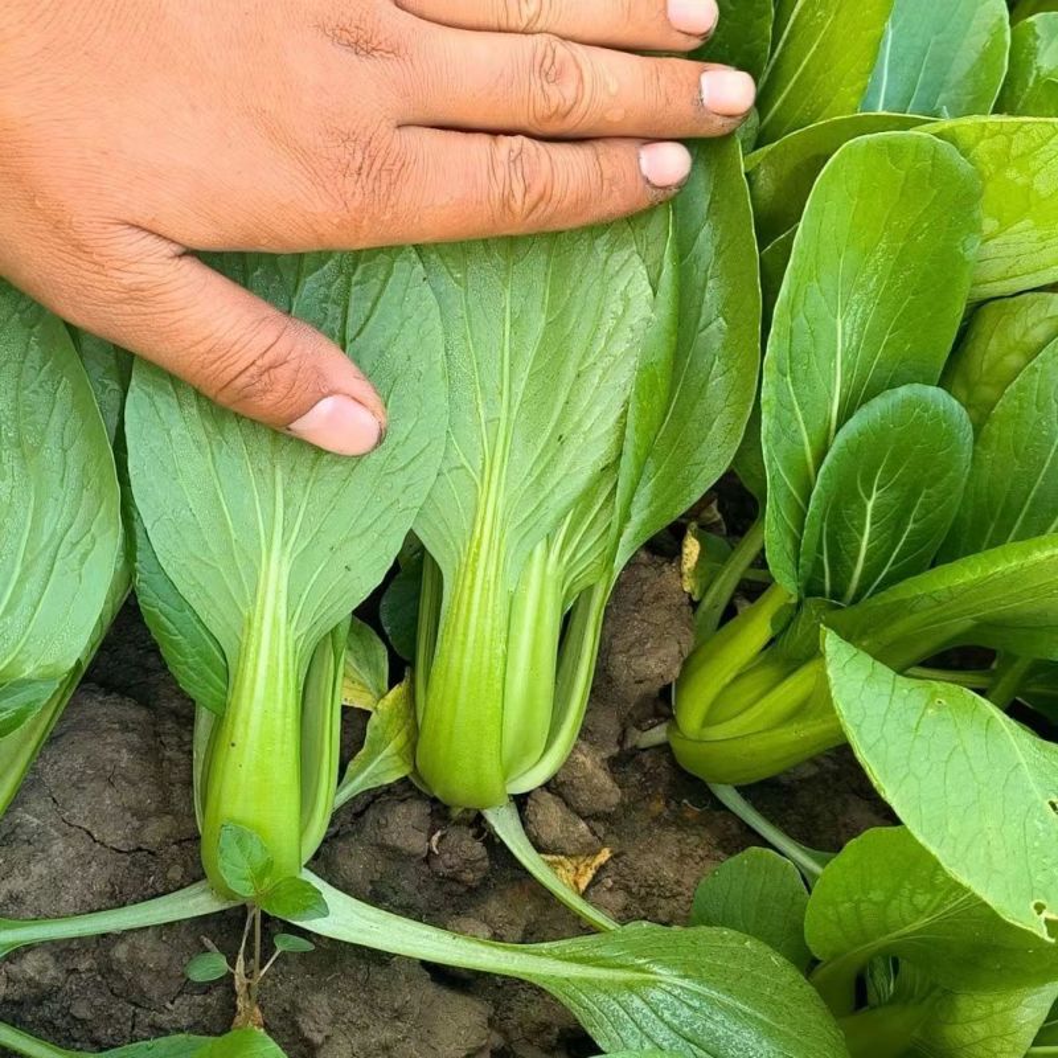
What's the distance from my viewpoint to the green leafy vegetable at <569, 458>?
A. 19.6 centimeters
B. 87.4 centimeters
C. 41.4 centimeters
C
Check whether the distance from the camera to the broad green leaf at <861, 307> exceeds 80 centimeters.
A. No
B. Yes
A
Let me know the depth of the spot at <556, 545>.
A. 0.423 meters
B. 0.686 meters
A
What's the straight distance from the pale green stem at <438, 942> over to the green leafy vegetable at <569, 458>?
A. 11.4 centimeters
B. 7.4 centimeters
A
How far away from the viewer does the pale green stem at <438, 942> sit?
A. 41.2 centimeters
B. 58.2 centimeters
A
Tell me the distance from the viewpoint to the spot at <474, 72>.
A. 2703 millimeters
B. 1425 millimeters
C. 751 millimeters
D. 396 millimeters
D
